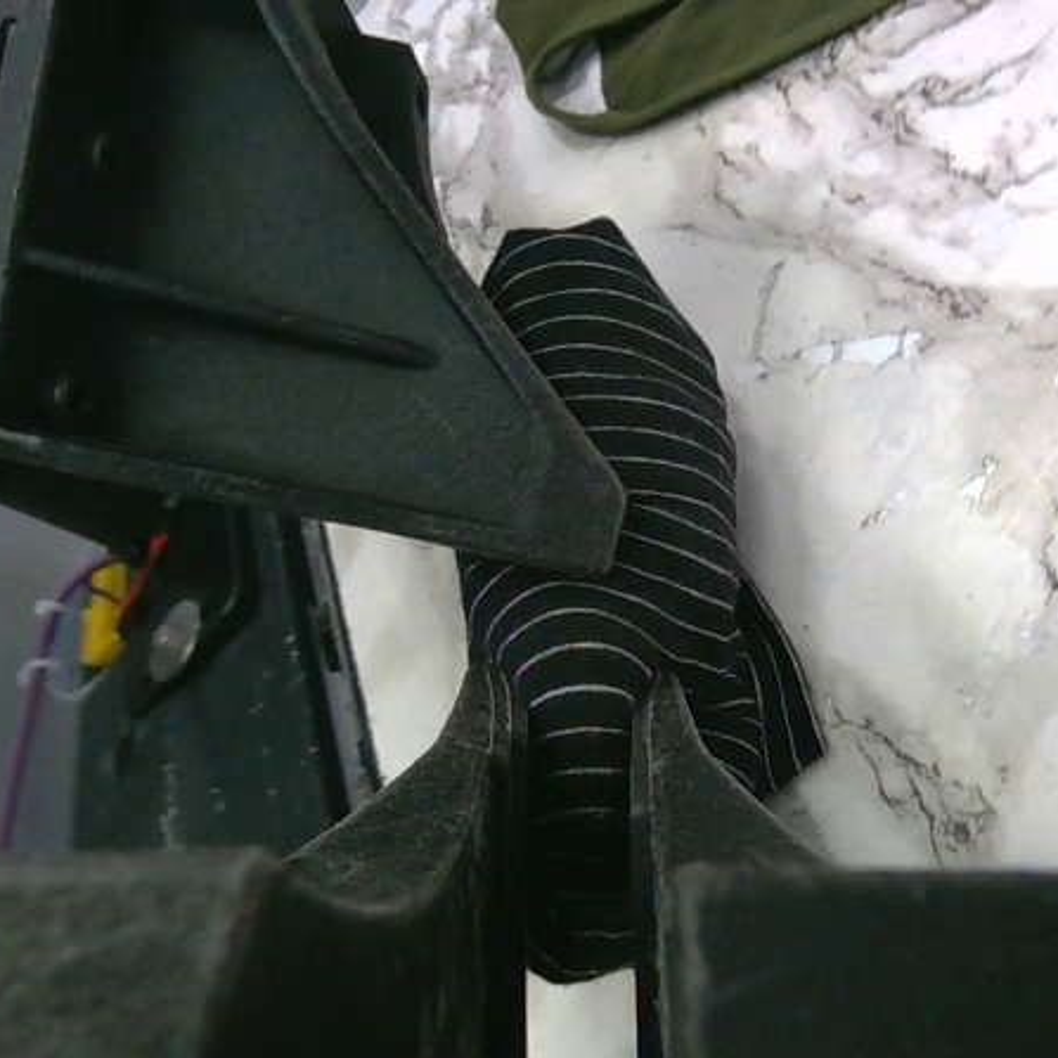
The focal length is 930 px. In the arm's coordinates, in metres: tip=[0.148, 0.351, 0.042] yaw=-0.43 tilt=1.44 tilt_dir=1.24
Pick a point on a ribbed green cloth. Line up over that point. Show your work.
Ribbed green cloth: at (673, 53)
Going straight down, the gripper lands at: (593, 696)
Error right in the image ≈ 0.007 m
Error up in the image ≈ 0.205 m
Image right, in the arm's axes = (cos(yaw), sin(yaw)) = (cos(-0.43), sin(-0.43)) = (0.909, -0.417)
Image up, in the arm's axes = (-sin(yaw), cos(yaw)) = (0.417, 0.909)
Move = error right × image right + error up × image up = 0.007 × (0.909, -0.417) + 0.205 × (0.417, 0.909) = (0.092, 0.183) m
Goal = tip + move = (0.148, 0.351) + (0.092, 0.183) = (0.240, 0.534) m
Length of the move = √(0.092² + 0.183²) = 0.205 m
Already lined up (within 0.02 m)? 0.205 ≥ 0.02, so no
